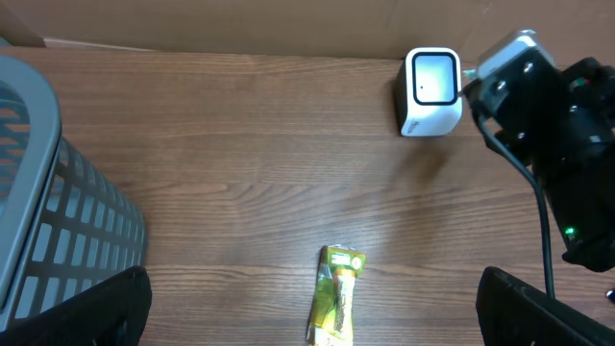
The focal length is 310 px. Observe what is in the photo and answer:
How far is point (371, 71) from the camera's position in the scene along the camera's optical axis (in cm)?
57.8

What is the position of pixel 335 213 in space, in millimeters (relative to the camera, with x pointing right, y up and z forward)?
(40, -61, 480)

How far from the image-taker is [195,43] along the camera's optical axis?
0.576 metres

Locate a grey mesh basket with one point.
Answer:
[58,231]

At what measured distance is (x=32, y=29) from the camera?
1.837ft

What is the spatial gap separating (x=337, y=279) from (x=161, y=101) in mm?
410

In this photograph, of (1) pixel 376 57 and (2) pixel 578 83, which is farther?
(1) pixel 376 57

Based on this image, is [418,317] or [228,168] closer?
[418,317]

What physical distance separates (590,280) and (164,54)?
31.19 inches

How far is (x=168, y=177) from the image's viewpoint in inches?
19.11

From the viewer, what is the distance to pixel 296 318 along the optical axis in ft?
1.396

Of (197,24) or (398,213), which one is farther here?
(197,24)

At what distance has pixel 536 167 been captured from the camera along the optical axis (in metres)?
0.265

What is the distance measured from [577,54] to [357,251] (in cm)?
56.4

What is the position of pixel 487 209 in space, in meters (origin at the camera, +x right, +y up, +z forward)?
(0.285, -0.056, 0.497)

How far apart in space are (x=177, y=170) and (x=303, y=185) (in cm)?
20.0

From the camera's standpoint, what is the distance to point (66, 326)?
6.4 cm

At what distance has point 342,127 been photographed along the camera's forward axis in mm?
534
